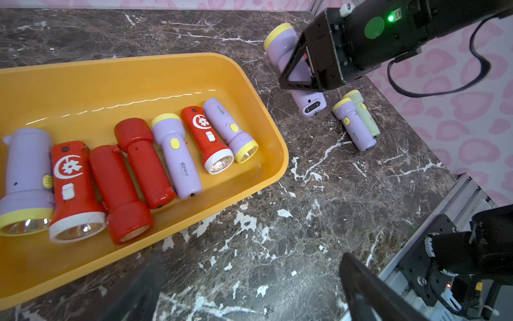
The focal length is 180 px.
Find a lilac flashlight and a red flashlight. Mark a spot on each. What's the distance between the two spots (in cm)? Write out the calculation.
Lilac flashlight: pixel (168, 129), depth ~ 26.2 cm
Red flashlight: pixel (132, 132), depth ~ 24.5 cm
Difference in the image plane ~ 4.2 cm
Depth difference = 26.2 - 24.5 = 1.7 cm
Total distance = sqrt(difference in the image plane**2 + depth difference**2) = sqrt(4.2**2 + 1.7**2) = 4.5 cm
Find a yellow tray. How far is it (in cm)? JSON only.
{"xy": [72, 99], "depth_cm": 26.3}
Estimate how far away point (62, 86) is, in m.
0.245
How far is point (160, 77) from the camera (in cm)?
30.3
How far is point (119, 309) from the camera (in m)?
0.064
